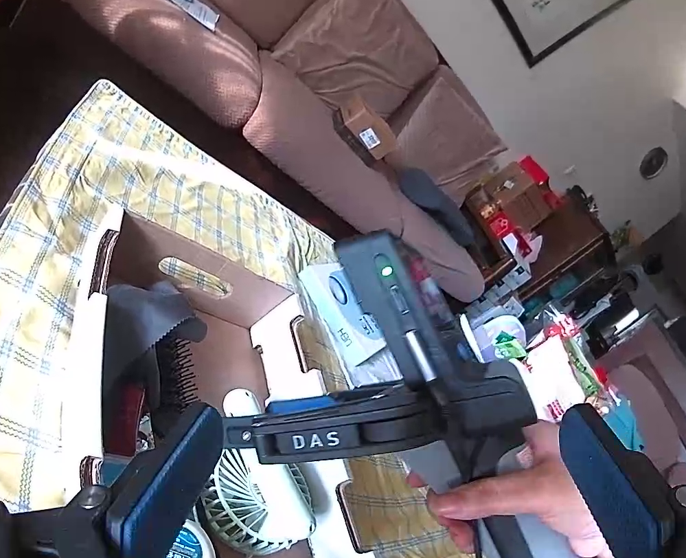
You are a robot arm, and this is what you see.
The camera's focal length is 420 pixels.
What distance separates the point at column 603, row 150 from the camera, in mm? 2488 millimetres.
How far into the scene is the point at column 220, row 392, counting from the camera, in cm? 31.6 centimetres.
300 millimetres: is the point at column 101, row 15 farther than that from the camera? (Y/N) Y.
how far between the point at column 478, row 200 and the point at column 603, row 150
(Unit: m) 1.167 metres.
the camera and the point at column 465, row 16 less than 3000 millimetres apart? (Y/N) Y.
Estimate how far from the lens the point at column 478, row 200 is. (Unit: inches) 91.0 inches.
